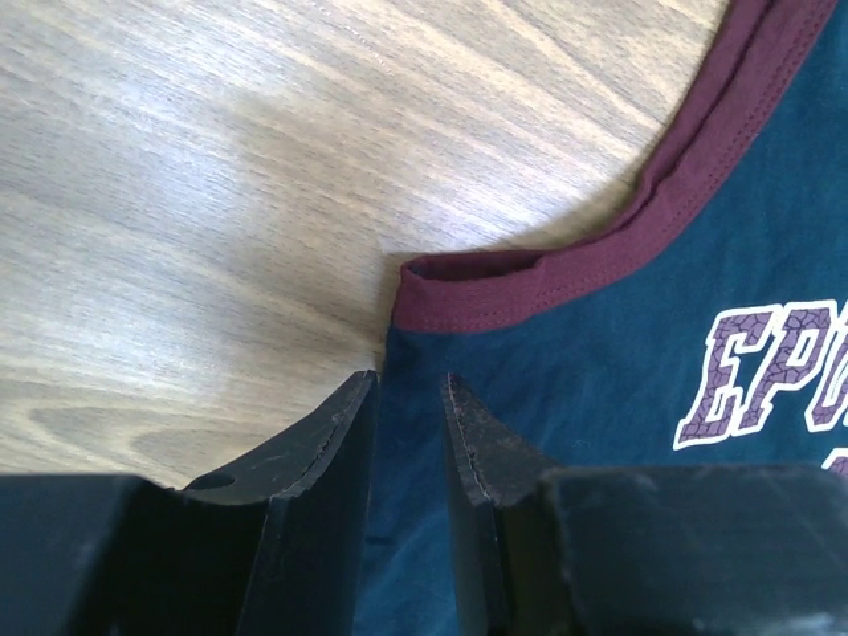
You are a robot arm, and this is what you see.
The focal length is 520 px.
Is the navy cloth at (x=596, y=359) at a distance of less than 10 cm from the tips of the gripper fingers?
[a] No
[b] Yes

b

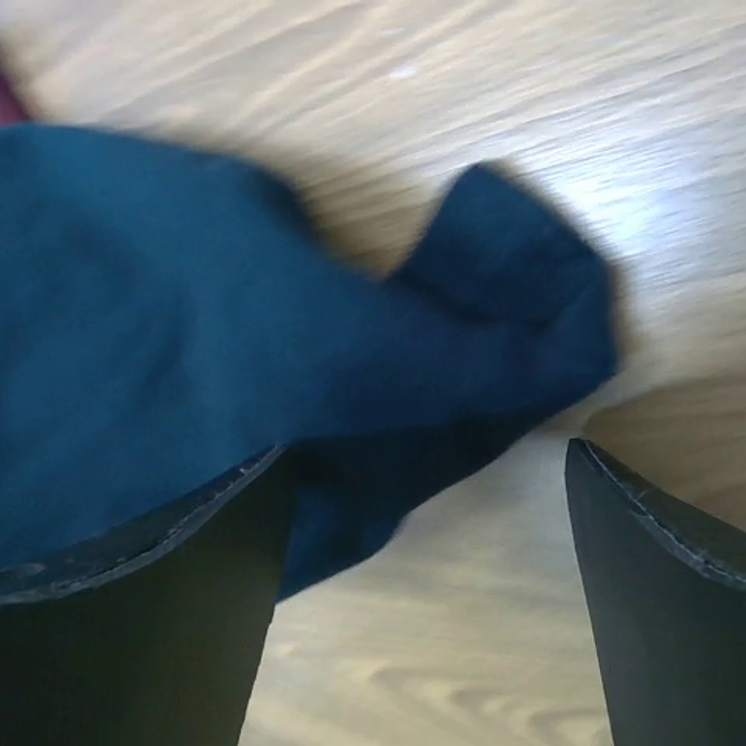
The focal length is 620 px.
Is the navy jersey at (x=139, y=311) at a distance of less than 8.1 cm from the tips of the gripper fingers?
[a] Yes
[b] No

b

